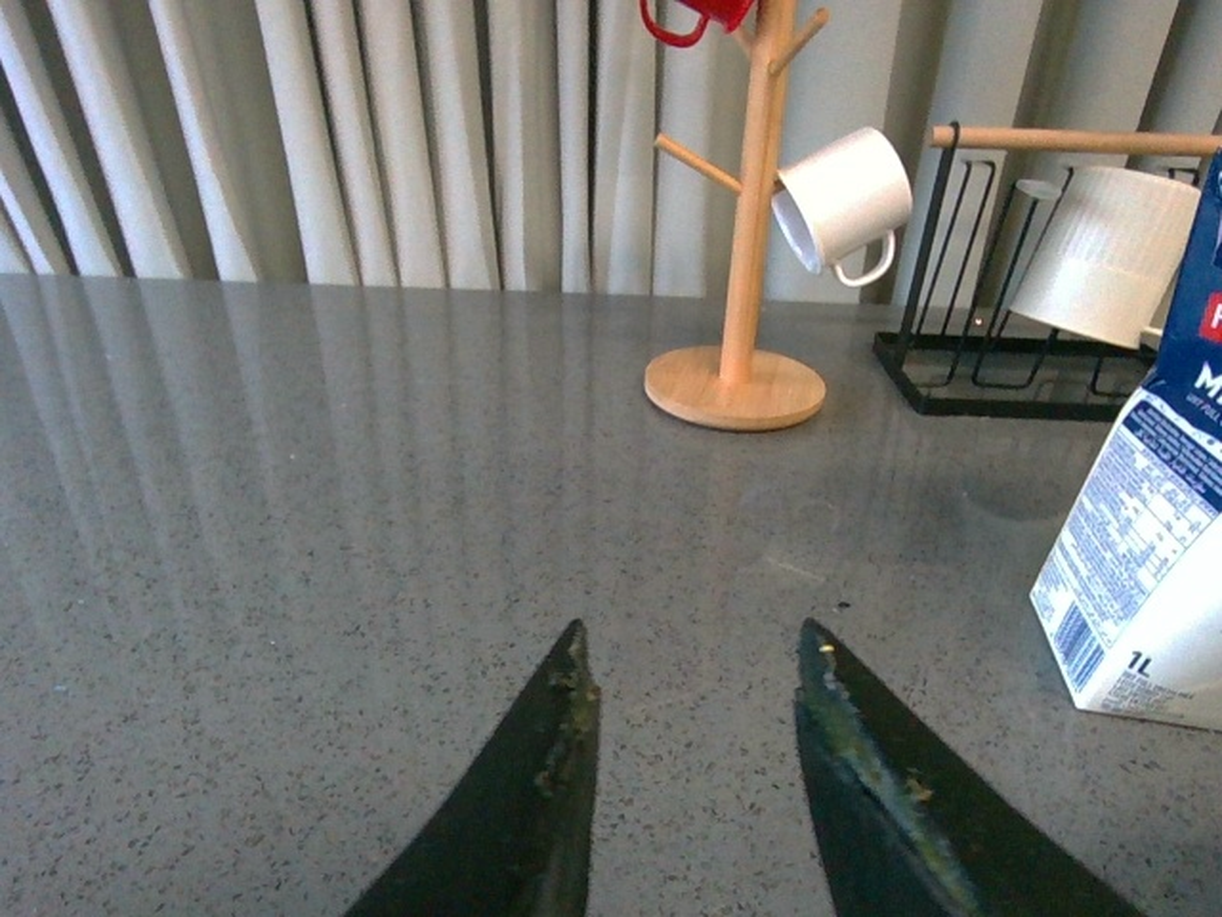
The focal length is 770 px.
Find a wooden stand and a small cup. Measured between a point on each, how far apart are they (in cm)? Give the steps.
Wooden stand: at (739, 289), depth ≈ 49.5 cm
Small cup: at (844, 201), depth ≈ 45.1 cm
Offset in the image plane ≈ 6.9 cm
Depth offset = 49.5 - 45.1 = 4.4 cm
Total distance = sqrt(offset in the image plane^2 + depth offset^2) = sqrt(6.9^2 + 4.4^2) = 8.2 cm
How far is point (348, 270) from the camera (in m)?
0.740
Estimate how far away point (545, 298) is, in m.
0.727
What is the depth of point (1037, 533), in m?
0.405
